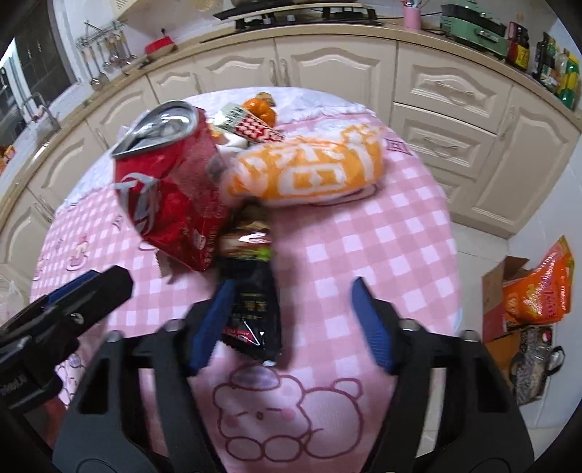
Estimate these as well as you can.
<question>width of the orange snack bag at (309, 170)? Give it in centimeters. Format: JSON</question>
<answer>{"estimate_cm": 4.6}</answer>
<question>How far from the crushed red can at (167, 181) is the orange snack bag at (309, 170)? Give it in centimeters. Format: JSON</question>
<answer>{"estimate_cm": 8.1}</answer>
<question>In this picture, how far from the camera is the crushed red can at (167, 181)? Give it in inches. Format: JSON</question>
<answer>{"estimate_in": 3.8}</answer>
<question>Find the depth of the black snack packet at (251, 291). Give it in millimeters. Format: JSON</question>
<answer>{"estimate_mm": 111}</answer>
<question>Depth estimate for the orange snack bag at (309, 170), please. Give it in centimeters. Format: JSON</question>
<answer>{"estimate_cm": 13.3}</answer>
